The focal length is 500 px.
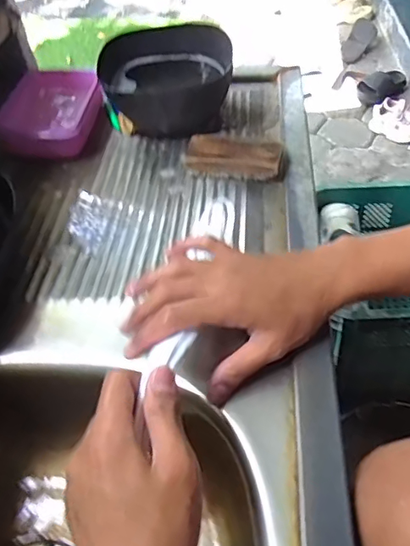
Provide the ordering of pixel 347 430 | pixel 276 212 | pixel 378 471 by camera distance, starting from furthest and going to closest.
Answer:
pixel 347 430
pixel 276 212
pixel 378 471

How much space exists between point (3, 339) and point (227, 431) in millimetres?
210

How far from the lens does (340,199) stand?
108.6 cm

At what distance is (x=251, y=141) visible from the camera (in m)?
0.55

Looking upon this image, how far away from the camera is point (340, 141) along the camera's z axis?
1.78m

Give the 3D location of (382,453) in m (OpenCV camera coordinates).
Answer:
(0.120, 0.121, 0.344)

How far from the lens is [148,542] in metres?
0.27

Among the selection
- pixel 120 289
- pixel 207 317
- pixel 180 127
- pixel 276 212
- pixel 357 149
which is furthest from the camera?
pixel 357 149

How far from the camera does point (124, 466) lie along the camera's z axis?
28.6 cm

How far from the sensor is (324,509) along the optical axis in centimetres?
33.2

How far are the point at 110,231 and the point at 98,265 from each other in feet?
0.15

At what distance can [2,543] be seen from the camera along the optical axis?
0.48m

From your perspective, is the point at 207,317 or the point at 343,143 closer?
the point at 207,317

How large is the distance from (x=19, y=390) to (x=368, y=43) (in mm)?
2320

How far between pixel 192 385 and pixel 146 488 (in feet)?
0.43

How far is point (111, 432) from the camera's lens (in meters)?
0.30

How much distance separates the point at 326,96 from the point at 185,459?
6.853 ft

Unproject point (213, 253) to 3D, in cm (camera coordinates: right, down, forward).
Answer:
(0.7, -1.7, 42.4)

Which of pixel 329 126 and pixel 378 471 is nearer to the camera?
pixel 378 471

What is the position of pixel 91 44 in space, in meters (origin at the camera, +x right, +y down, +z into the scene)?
(-0.531, -1.077, 2.323)

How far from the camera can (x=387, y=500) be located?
31.4cm

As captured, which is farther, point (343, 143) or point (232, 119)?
point (343, 143)

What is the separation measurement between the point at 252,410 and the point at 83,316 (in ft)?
0.55
